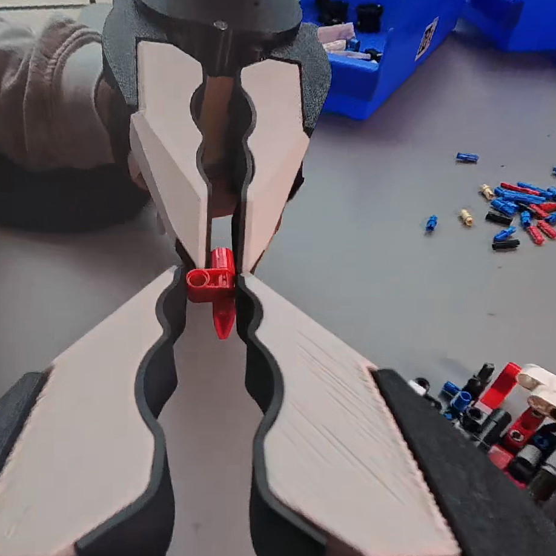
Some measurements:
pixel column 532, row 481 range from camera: 8 inches
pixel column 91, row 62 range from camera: 12 inches
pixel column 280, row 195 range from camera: 7 inches
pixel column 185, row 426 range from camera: 9 inches
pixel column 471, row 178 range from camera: 16 inches
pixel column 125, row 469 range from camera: 3 inches
